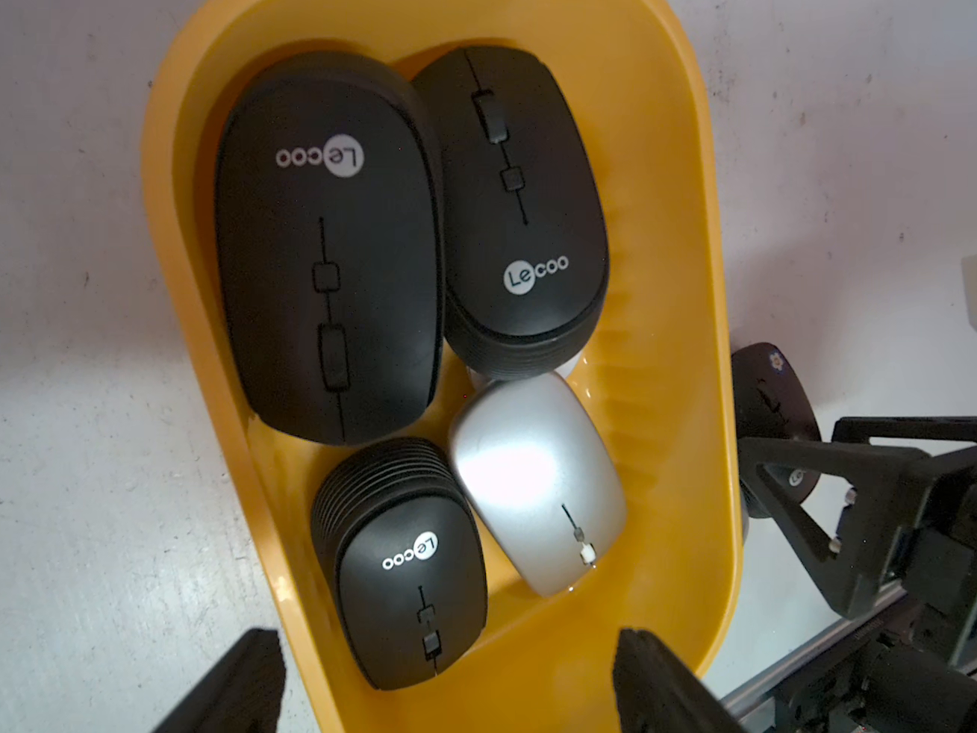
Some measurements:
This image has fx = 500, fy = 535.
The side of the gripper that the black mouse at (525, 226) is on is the right.
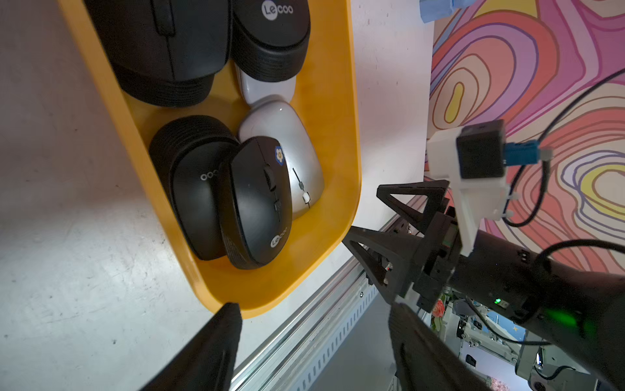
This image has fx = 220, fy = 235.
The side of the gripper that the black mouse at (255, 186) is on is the left.
